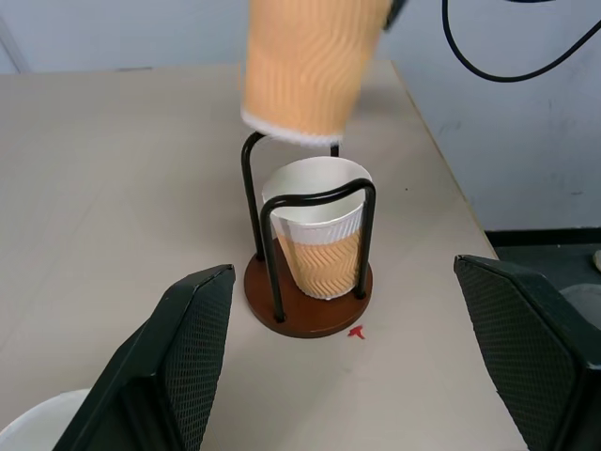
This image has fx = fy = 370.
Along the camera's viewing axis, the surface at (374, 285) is 30.5 centimetres out.
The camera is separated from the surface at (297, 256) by 24.2 centimetres.
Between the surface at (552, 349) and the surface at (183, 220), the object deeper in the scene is the surface at (183, 220).
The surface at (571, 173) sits 93.0 centimetres from the camera.
